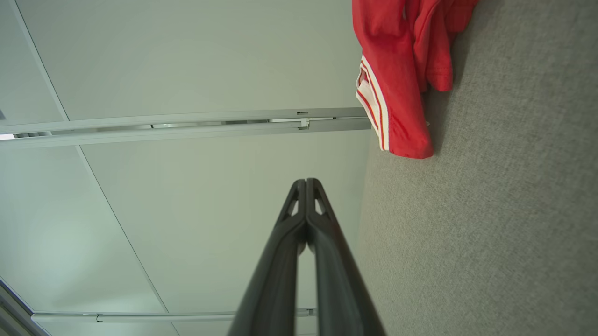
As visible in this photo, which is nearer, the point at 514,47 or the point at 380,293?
the point at 514,47

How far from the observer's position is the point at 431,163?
0.681ft

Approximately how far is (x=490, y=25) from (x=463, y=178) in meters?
0.10

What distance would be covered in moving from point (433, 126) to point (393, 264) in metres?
0.18

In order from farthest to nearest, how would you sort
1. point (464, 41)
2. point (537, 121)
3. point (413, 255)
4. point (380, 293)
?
point (380, 293) → point (413, 255) → point (464, 41) → point (537, 121)

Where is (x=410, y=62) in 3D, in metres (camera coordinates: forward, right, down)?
(0.171, 0.083, -0.077)

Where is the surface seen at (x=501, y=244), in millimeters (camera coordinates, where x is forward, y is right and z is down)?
(143, 129, 50)

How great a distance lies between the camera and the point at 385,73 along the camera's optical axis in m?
0.18

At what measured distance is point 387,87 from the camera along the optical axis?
0.19m

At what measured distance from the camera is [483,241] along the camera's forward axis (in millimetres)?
156

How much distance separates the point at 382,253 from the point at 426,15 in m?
0.28

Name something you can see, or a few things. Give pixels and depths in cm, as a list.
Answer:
- garment (397, 70): 17.5 cm

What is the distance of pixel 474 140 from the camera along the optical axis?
0.529ft

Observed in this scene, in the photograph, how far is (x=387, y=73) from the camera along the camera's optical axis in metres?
0.18

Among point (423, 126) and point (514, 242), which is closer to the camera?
point (514, 242)

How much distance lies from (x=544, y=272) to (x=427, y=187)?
0.10m

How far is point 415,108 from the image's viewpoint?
187mm

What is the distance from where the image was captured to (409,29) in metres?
0.16
